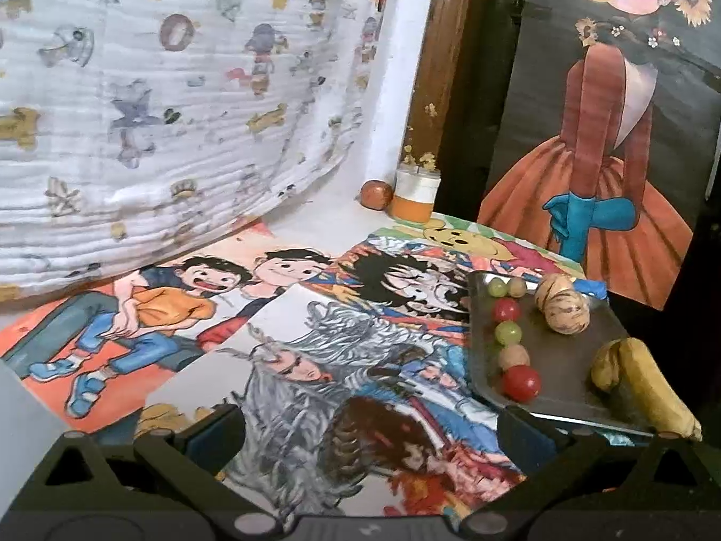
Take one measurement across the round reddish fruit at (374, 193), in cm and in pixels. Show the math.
Real size ≈ 6.5 cm
Edge pixels: (361, 188), (391, 201)
Apparent size = √((391 − 361)² + (201 − 188)²) = 33 px
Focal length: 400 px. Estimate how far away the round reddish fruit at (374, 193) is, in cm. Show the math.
Depth = focal length × real size / apparent size = 400 × 6.5 / 33 = 78.8 cm
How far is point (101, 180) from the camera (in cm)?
24.4
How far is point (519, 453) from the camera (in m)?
0.12
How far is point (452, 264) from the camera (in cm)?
55.6
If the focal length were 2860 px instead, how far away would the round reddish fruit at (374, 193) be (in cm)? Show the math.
Depth = focal length × real size / apparent size = 2860 × 6.5 / 33 = 563.3 cm
